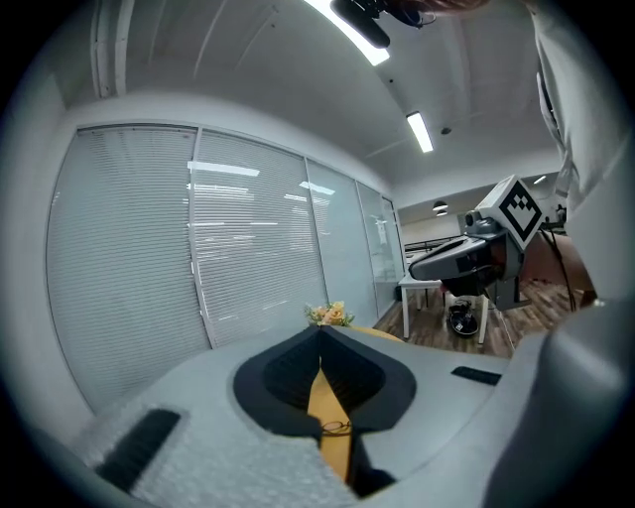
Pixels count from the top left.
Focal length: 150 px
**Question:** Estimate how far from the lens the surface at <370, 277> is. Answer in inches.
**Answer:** 84.6

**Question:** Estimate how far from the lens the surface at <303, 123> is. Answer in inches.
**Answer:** 62.0

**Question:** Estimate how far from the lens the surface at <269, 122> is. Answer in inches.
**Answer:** 48.3

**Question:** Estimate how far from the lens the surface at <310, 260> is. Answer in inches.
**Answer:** 55.1

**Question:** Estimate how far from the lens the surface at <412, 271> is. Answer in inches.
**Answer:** 7.3

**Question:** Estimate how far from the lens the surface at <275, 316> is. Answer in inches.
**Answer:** 42.7

